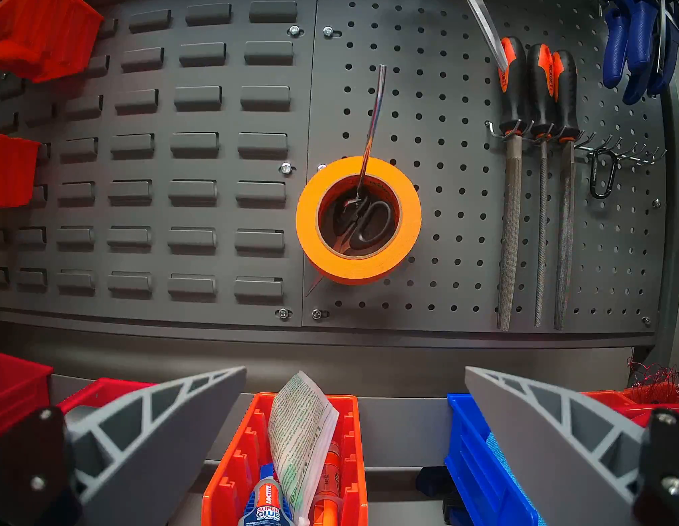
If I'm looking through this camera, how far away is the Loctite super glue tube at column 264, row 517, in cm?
around 19.6 cm
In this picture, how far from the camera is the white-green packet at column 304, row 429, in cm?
around 22.5 cm
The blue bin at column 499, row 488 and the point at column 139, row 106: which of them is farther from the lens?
the point at column 139, row 106
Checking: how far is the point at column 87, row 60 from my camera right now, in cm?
around 33.1 cm
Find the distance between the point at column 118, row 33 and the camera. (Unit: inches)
around 13.0 in
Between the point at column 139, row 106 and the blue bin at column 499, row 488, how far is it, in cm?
around 49.3 cm
